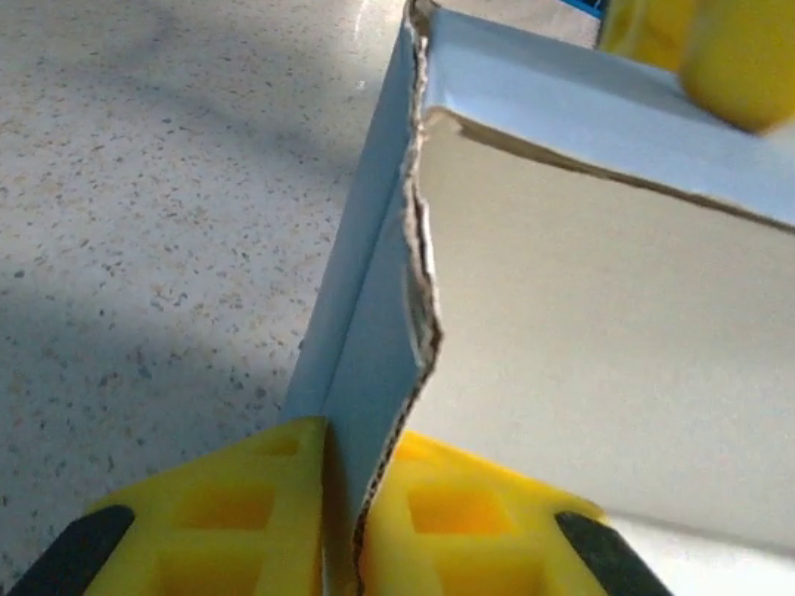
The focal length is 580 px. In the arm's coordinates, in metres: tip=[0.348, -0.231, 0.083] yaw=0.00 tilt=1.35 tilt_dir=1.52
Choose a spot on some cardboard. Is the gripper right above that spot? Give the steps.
Cardboard: at (562, 292)
Spot straight below the gripper: (342, 452)
Gap right in the image ≈ 0.025 m
Gap up in the image ≈ 0.011 m
Image right, in the arm's axes = (cos(yaw), sin(yaw)) = (cos(0.00), sin(0.00)) = (1.000, 0.000)
Image up, in the arm's axes = (-sin(yaw), cos(yaw)) = (0.000, 1.000)
Move = gap right × image right + gap up × image up = 0.025 × (1.000, 0.000) + 0.011 × (0.000, 1.000) = (0.025, 0.011) m
Goal = tip + move = (0.348, -0.231) + (0.025, 0.011) = (0.373, -0.220) m
Length of the move = √(0.025² + 0.011²) = 0.027 m
Lined up (within 0.02 m)? 0.027 ≥ 0.02, so no
